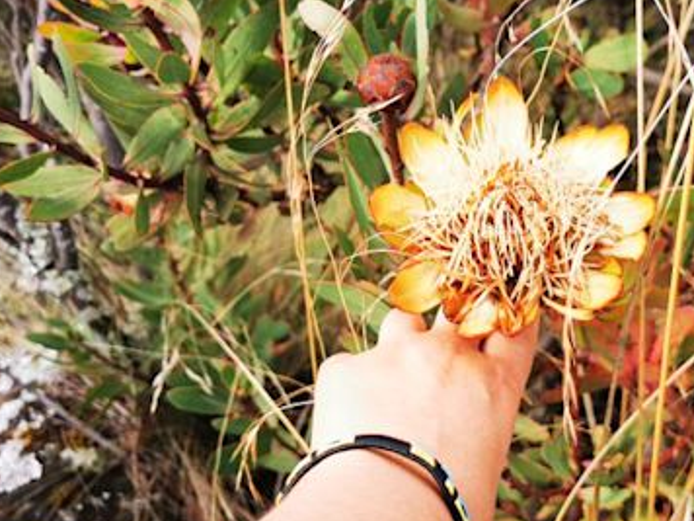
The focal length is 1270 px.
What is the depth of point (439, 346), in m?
0.497
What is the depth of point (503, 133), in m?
0.521
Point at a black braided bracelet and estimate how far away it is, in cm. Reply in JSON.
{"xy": [420, 463], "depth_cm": 44.1}
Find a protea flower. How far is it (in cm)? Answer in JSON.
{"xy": [509, 217], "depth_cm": 50.3}
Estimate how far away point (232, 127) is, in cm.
63.9
